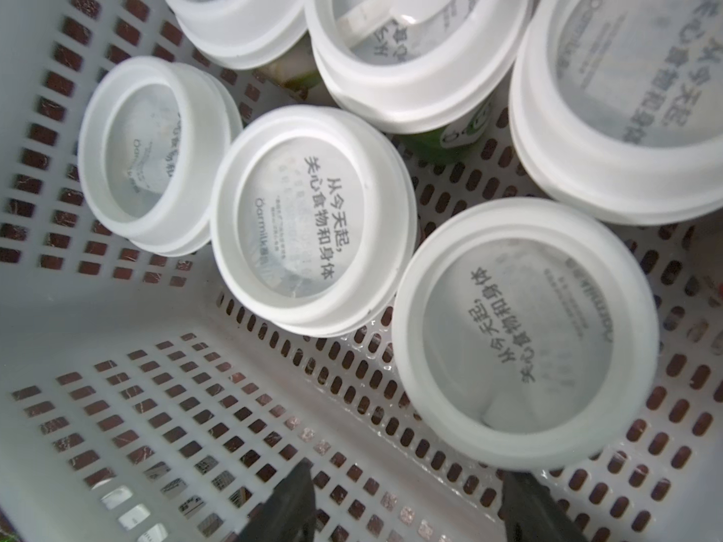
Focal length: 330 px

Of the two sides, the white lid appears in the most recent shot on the right.
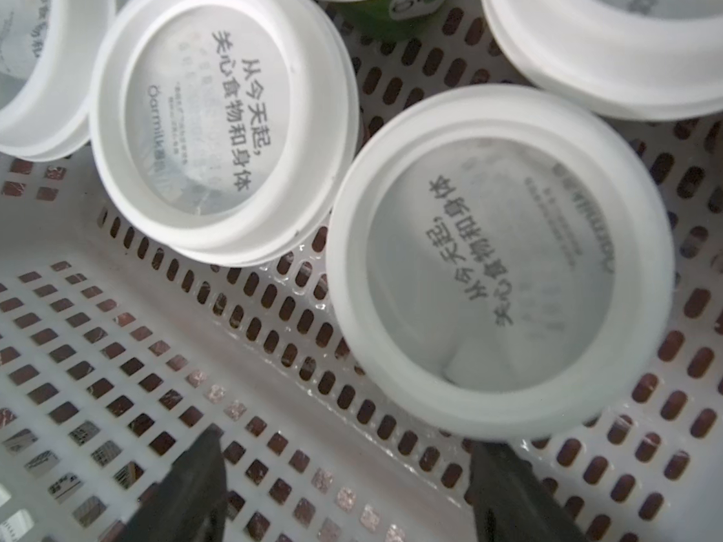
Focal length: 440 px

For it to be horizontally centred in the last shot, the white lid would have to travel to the left.
